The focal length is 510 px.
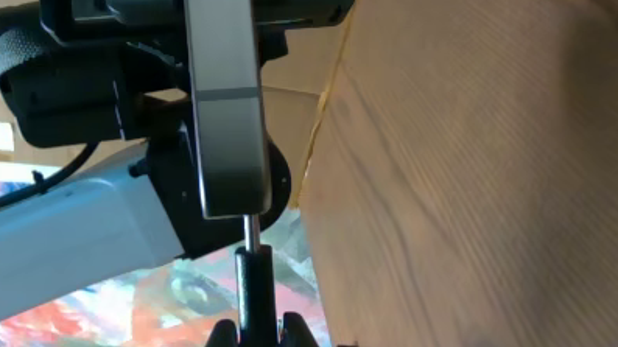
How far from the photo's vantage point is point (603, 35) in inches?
11.48

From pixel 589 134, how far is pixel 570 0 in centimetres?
8.6

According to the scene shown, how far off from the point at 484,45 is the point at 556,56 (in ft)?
0.267

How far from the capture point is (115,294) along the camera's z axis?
0.981 m

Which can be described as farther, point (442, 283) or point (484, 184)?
point (442, 283)

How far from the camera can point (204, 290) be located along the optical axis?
0.996 m

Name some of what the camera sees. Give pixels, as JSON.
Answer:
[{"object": "phone", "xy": [218, 64]}]

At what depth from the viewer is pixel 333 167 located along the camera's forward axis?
28.36 inches

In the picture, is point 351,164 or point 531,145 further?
point 351,164

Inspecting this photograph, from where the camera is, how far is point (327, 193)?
29.00 inches

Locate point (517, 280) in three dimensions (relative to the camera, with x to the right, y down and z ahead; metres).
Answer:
(0.127, 0.066, 0.330)

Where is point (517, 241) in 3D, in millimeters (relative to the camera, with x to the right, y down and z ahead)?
(130, 43, 336)

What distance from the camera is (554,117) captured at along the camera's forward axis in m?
0.319

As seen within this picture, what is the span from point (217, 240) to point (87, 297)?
33.87 inches

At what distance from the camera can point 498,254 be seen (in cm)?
35.1

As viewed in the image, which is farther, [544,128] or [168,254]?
[544,128]

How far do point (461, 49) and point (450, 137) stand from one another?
0.242 ft

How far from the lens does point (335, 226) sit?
680 millimetres
